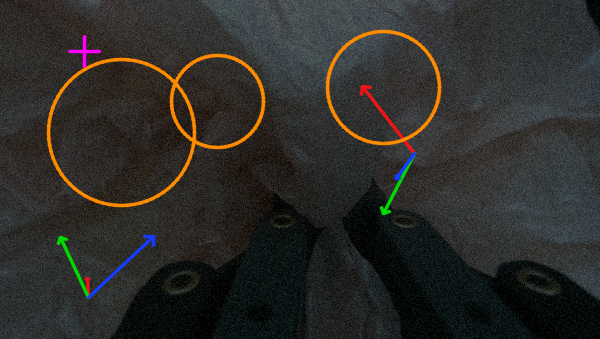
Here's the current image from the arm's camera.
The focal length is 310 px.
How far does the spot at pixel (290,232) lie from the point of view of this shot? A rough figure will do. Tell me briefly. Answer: Roughly 76 millimetres from the viewpoint.
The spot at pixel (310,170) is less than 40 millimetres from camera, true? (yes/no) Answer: no
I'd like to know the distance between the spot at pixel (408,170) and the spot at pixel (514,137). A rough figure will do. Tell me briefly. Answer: 71 millimetres or so.
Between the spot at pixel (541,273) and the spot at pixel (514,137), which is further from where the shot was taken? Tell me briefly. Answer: The spot at pixel (514,137) is the more distant one.
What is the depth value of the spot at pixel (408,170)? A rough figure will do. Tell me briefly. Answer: I'd say 171 millimetres.
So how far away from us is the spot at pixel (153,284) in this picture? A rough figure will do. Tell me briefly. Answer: Close to 61 millimetres.
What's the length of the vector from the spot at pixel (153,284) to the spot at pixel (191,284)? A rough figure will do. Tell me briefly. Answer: The distance is about 8 millimetres.
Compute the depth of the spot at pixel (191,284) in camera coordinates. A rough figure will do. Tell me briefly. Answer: It's roughly 61 millimetres from the lens.
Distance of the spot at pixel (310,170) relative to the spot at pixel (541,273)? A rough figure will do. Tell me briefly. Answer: Best guess: 53 millimetres.
